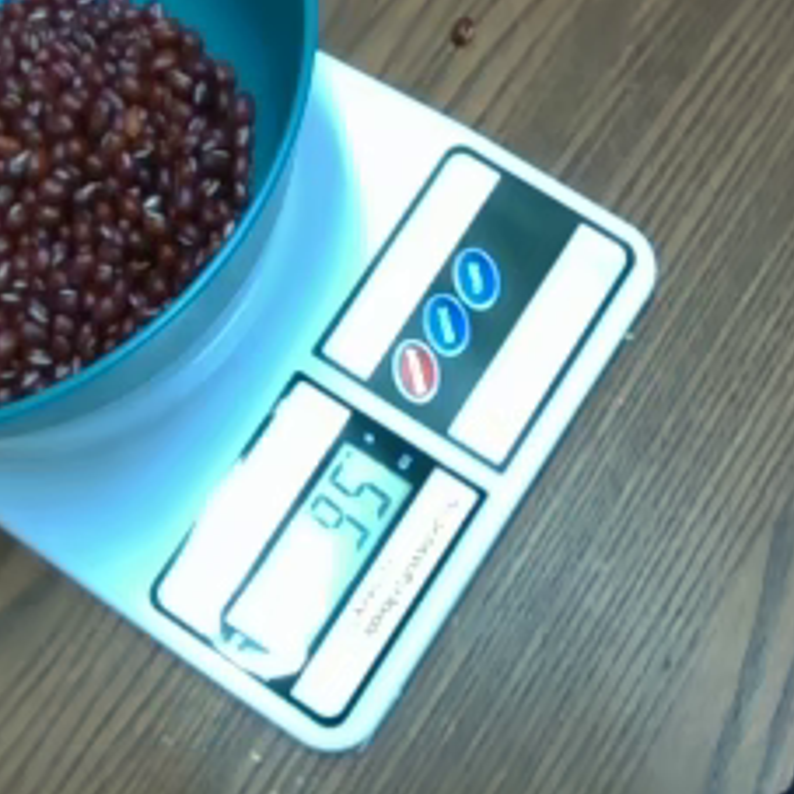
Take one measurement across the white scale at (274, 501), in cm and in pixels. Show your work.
Real size ≈ 15.1 cm
Opposite edges: (121, 615), (465, 130)
Size in pixels = √((465 - 121)² + (615 - 130)²) = 595 px
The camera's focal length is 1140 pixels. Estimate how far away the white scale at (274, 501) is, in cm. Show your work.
Depth = focal length · real size / size in pixels = 1140 · 15.1 / 595 = 28.9 cm
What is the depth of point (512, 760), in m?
0.271
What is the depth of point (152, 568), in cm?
27.6
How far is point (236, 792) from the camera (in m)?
0.277
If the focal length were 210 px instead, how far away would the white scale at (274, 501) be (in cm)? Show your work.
Depth = focal length · real size / size in pixels = 210 · 15.1 / 595 = 5.3 cm
